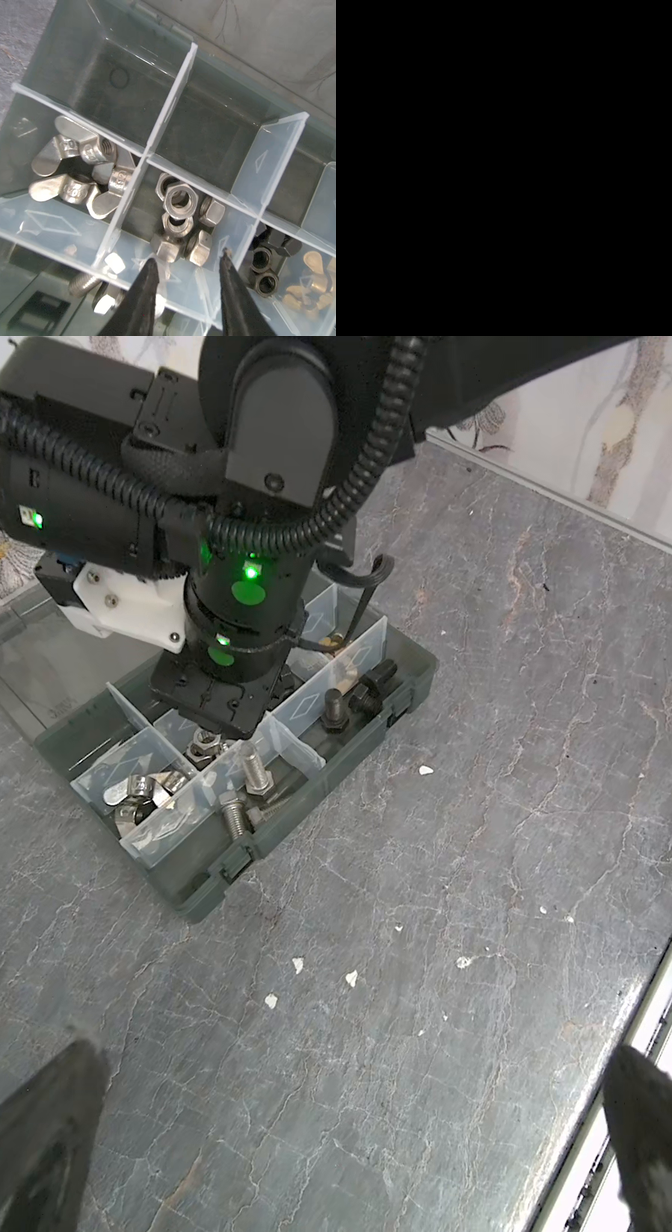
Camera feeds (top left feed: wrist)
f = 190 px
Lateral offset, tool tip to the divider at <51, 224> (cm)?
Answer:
8.3 cm to the left, approximately.
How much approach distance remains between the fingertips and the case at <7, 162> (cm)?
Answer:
4.0 cm along the approach axis.
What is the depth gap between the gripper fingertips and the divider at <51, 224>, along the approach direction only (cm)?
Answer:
2.8 cm.
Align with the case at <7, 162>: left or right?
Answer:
That's left.
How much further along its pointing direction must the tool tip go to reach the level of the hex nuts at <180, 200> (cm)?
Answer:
The hex nuts at <180, 200> is 5.9 cm ahead.
